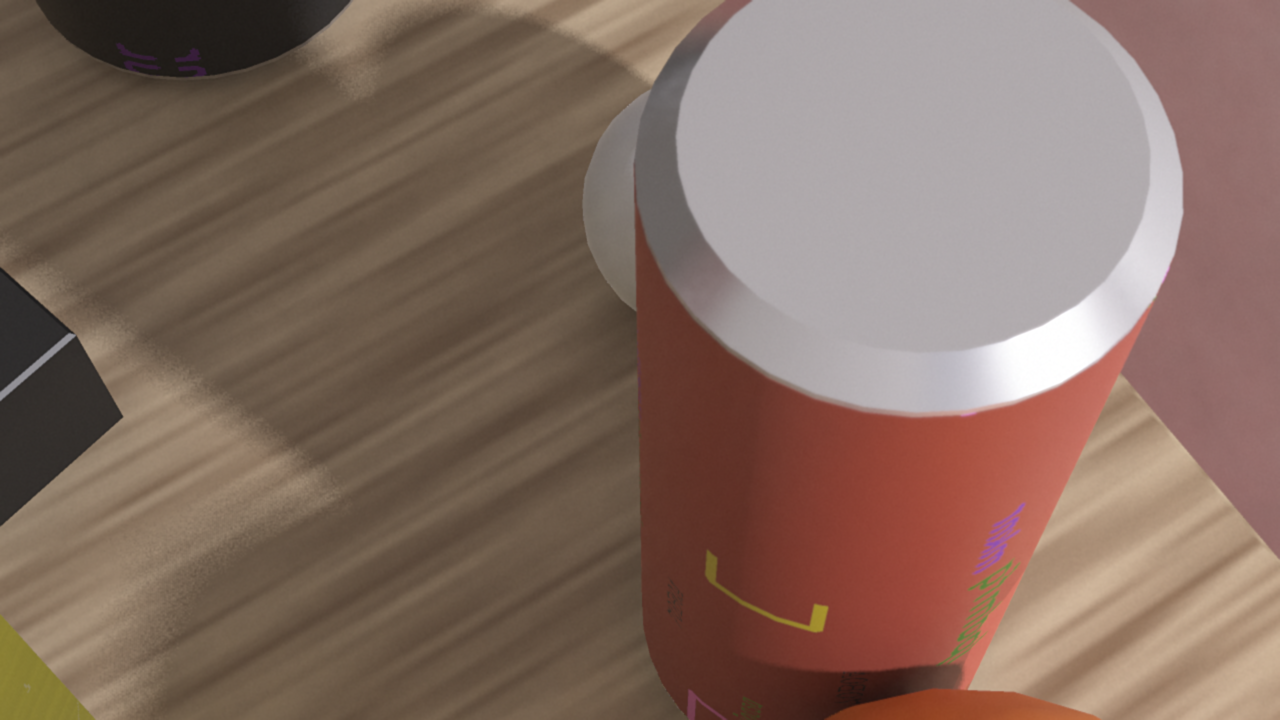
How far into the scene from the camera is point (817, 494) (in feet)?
0.64

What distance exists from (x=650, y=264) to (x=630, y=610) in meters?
0.13

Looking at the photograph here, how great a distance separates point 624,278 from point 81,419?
0.296 ft

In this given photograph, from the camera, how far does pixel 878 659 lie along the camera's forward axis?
0.777 feet

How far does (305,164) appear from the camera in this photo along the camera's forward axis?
340 mm

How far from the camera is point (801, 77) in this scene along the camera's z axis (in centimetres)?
18.5

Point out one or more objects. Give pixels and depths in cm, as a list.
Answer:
- can (876, 330): 17.3 cm

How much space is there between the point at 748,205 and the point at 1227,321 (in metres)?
0.63

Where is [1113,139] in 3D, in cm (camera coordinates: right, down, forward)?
(4.5, -2.1, 18.2)

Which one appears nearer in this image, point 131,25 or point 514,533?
point 514,533

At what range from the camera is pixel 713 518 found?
214 mm

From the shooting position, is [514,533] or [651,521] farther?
[514,533]

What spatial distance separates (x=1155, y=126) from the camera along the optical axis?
0.18m

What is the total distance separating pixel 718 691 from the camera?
10.45 inches

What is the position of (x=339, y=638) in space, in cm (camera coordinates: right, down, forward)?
(-4.7, 4.4, 30.0)

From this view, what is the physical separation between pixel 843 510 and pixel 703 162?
0.130ft

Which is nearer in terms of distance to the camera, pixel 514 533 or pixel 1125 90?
pixel 1125 90

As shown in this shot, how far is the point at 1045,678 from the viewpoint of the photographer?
11.67 inches
